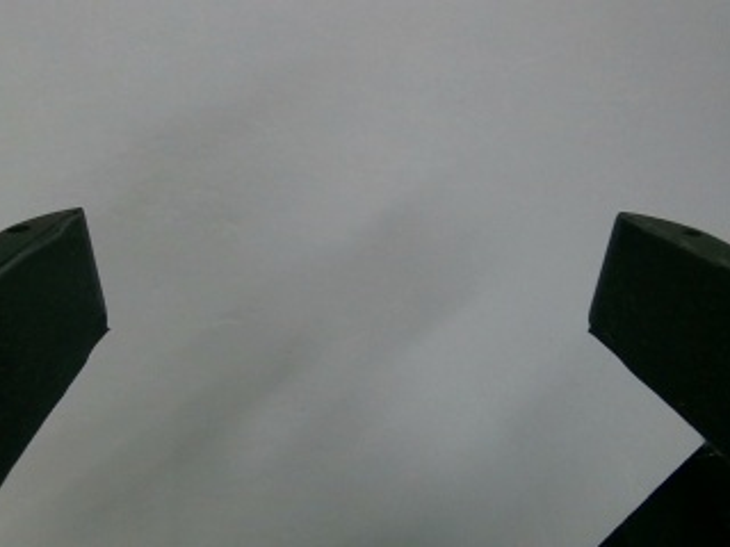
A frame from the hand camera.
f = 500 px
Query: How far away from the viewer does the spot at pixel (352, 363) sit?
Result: 15.9 centimeters
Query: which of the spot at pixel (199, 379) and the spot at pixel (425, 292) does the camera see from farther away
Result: the spot at pixel (425, 292)
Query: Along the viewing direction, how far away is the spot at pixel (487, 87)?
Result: 20.7 centimeters
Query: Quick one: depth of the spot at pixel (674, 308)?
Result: 7.3 centimeters
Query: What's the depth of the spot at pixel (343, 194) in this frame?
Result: 17.9 centimeters
